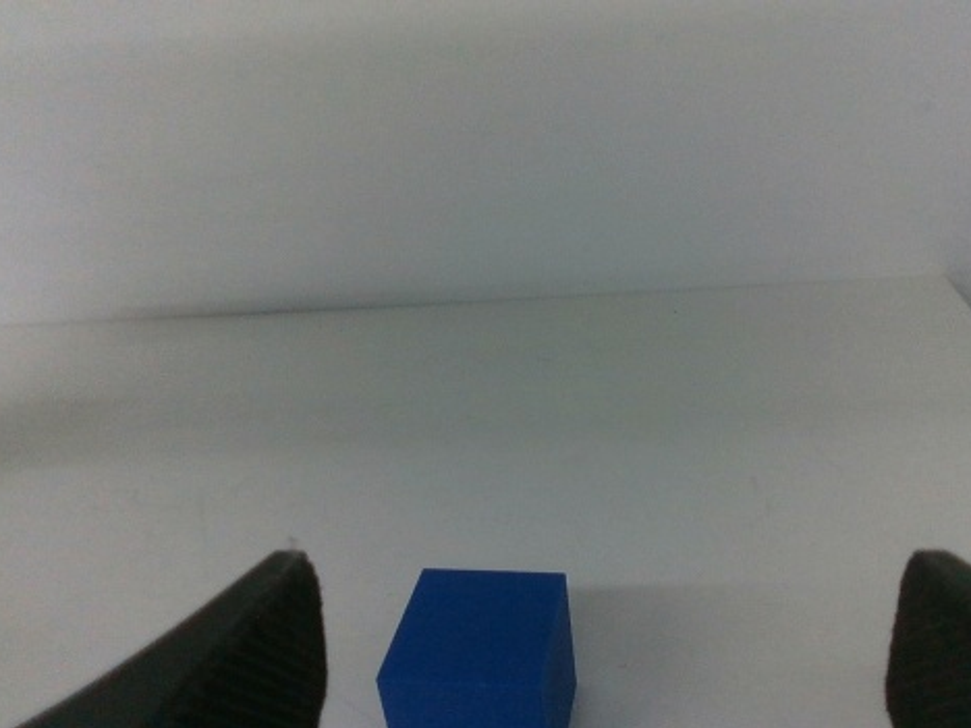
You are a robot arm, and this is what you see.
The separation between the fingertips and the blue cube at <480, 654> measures 17.3 cm.
